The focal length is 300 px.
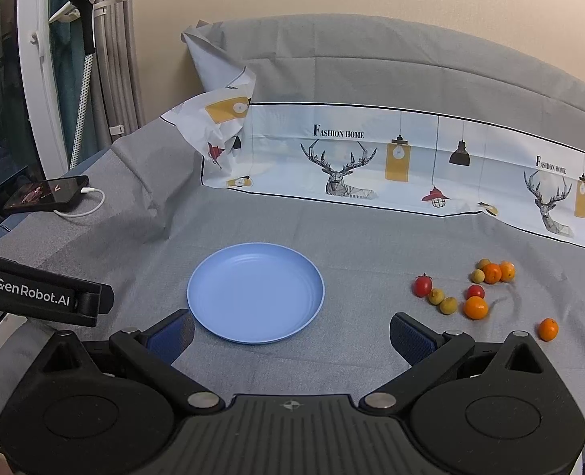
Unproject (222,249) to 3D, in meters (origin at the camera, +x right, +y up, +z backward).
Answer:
(-0.111, -0.018, -0.472)

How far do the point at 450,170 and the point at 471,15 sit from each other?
48.8 centimetres

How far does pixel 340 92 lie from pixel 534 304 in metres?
0.62

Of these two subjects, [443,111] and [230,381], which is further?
[443,111]

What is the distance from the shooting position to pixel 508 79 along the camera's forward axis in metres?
0.53

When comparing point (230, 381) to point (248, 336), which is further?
point (248, 336)

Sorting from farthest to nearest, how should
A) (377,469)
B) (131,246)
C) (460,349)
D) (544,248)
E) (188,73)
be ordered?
(188,73) > (544,248) > (131,246) > (460,349) > (377,469)

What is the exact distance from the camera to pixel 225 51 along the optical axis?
665mm

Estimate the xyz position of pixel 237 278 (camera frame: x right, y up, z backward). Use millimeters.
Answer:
(-83, -62, -451)

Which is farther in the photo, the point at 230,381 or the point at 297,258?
the point at 297,258

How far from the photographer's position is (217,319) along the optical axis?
387 mm

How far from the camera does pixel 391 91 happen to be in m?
0.63

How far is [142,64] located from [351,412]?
122.9 centimetres

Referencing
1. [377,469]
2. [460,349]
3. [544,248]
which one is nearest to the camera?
[377,469]

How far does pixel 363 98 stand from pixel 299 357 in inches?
23.37

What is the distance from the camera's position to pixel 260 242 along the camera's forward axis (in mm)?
491

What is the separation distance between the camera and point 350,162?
0.73 m

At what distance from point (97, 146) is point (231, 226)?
26.15 inches

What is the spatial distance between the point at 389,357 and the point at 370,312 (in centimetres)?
8.0

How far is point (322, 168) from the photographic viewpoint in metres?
0.75

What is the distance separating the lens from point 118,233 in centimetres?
40.3

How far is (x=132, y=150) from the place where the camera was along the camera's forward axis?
45.4cm

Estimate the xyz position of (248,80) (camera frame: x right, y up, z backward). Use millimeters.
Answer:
(-107, 384, -660)
